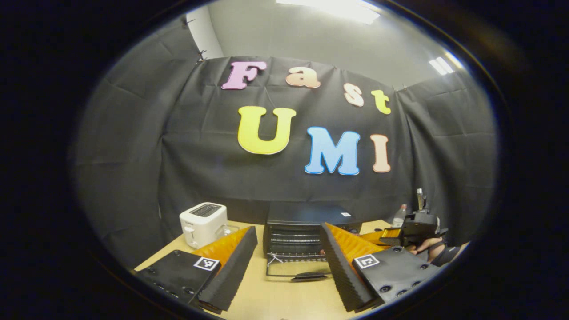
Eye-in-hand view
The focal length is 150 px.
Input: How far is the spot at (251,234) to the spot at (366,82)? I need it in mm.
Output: Approximately 1563 millimeters
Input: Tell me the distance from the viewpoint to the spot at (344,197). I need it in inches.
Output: Approximately 33.6 inches
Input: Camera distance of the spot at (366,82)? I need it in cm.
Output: Approximately 100.0 centimeters
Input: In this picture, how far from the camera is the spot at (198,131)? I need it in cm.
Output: Approximately 75.4 centimeters
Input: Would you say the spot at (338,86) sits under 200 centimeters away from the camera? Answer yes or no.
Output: Yes
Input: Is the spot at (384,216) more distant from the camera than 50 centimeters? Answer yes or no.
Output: Yes
